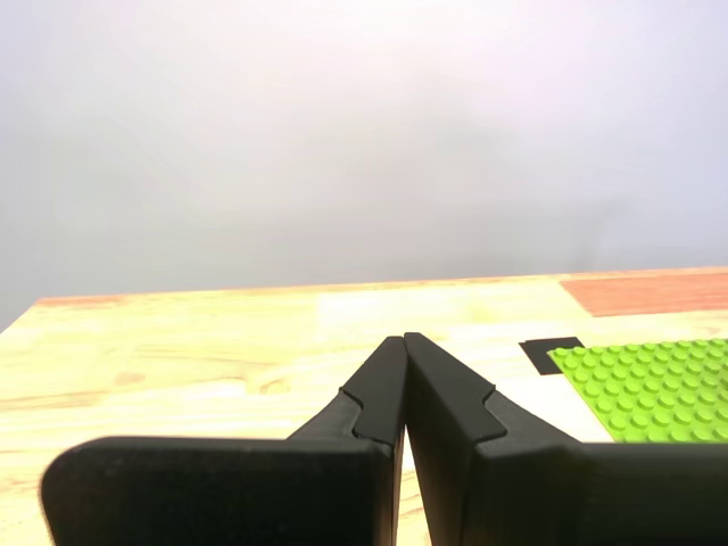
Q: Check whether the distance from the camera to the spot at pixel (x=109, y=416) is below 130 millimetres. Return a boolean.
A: False
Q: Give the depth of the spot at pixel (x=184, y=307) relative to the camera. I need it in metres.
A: That's 0.456 metres.
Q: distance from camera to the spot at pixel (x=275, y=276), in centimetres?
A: About 105.9 centimetres.
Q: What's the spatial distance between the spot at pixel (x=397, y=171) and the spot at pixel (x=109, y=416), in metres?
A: They're about 0.785 metres apart.
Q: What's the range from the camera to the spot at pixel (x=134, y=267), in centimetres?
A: Looks like 101.3 centimetres.
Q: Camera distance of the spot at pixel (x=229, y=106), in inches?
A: I'd estimate 35.1 inches.
